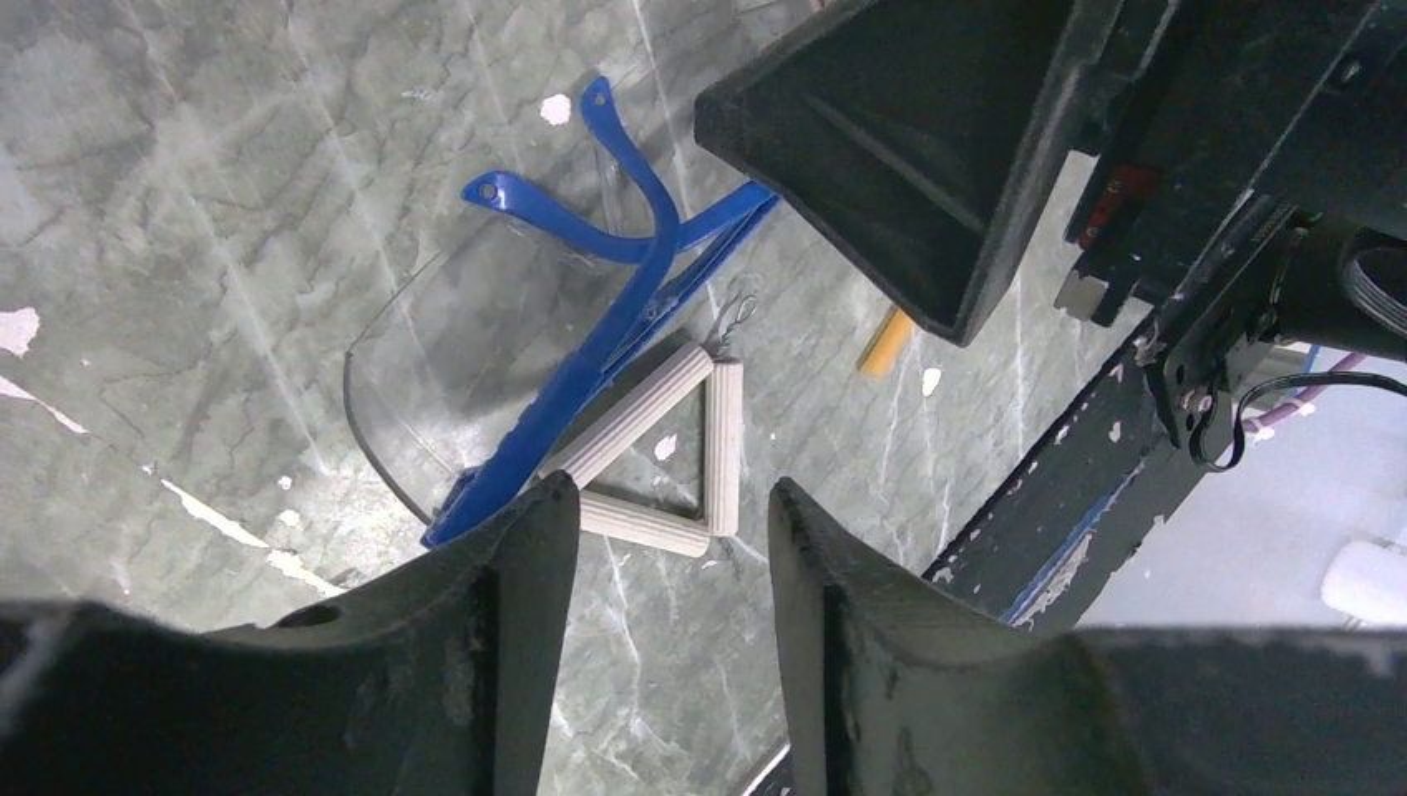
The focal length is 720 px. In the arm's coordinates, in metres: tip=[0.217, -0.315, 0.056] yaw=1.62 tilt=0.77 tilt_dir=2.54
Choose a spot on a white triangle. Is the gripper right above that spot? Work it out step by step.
White triangle: pixel (613, 518)
Going straight down, the gripper lands at: (580, 415)
Error right in the picture ~ 0.005 m
Error up in the picture ~ -0.028 m
Picture right, in the arm's axes = (cos(yaw), sin(yaw)) = (cos(1.62), sin(1.62)) = (-0.049, 0.999)
Picture up, in the arm's axes = (-sin(yaw), cos(yaw)) = (-0.999, -0.049)
Move = error right * picture right + error up * picture up = 0.005 * (-0.049, 0.999) + (-0.028) * (-0.999, -0.049) = (0.028, 0.006) m
Goal = tip + move = (0.217, -0.315) + (0.028, 0.006) = (0.245, -0.309) m
Length of the move = sqrt(0.028**2 + 0.006**2) = 0.029 m
Lined up (within 0.02 m)? 0.029 >= 0.02, so no
